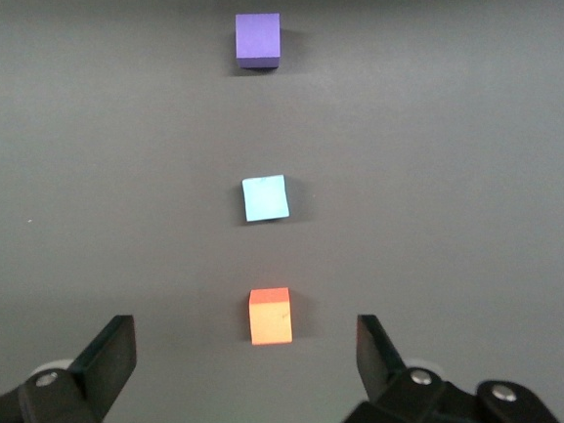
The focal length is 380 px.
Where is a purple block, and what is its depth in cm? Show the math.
Location: (257, 31)
Opposite edges: (258, 14), (258, 67)
Size in pixels = 67 - 14 = 53 px
Physical size ≈ 7.3 cm
Distance from the camera = focal length * physical size / size in pixels = 380 * 7.3 / 53 = 52.3 cm
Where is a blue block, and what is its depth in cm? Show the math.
Location: (264, 192)
Opposite edges: (263, 176), (268, 219)
Size in pixels = sqrt((268 - 263)^2 + (219 - 176)^2) = 43 px
Physical size ≈ 6.6 cm
Distance from the camera = focal length * physical size / size in pixels = 380 * 6.6 / 43 = 58.3 cm
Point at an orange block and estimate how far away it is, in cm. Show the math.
Location: (271, 310)
Opposite edges: (268, 289), (272, 343)
Size in pixels = sqrt((272 - 268)^2 + (343 - 289)^2) = 54 px
Physical size ≈ 8.1 cm
Distance from the camera = focal length * physical size / size in pixels = 380 * 8.1 / 54 = 57.0 cm
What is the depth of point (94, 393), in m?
0.120
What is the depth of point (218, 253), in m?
0.618
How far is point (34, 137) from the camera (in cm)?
60.4
